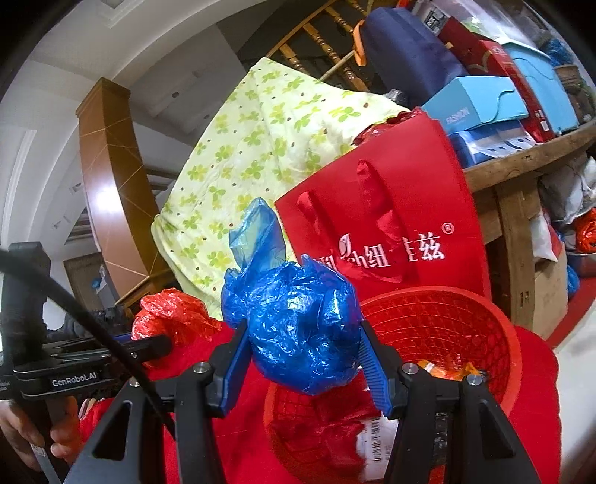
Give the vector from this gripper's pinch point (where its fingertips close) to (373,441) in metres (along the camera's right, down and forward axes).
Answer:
(0.061, 0.120, 0.019)

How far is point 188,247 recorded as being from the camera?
119.5 cm

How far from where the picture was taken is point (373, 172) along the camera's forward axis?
26.3cm

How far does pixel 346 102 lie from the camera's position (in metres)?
0.61

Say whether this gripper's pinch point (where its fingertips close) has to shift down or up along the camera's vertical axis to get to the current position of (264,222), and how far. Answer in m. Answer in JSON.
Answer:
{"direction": "up", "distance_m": 0.059}

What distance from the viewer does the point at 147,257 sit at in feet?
3.67

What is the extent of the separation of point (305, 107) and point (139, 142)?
2.69m

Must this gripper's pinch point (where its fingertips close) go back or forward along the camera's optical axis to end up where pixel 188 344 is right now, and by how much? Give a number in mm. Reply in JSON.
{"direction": "forward", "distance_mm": 42}

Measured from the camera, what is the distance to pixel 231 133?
1.11 m

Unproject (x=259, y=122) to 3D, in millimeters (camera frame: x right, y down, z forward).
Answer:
(-235, -771, 1078)

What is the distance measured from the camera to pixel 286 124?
2.732 ft

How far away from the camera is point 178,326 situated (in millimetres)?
166

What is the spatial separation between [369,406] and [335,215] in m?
0.27

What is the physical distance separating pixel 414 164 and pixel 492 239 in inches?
11.57

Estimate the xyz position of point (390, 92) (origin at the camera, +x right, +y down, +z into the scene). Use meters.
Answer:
(0.259, -0.496, 0.496)

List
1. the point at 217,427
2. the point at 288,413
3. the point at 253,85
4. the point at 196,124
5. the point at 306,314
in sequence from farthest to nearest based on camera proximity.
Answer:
1. the point at 196,124
2. the point at 253,85
3. the point at 217,427
4. the point at 288,413
5. the point at 306,314

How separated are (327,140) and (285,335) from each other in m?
0.70

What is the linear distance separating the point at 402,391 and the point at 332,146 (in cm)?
71.1

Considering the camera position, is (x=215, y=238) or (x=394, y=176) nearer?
(x=394, y=176)

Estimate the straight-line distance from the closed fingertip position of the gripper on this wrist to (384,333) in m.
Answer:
0.20

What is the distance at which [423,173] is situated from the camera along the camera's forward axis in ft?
0.72

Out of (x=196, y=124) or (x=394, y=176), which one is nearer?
(x=394, y=176)

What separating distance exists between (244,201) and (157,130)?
2348 mm

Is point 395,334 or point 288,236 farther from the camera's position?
point 288,236

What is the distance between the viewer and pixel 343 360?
10.0 centimetres

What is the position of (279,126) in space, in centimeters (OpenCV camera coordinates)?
(-9.8, -59.5, 86.8)

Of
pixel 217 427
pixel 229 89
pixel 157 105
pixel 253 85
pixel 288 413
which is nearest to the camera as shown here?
pixel 288 413
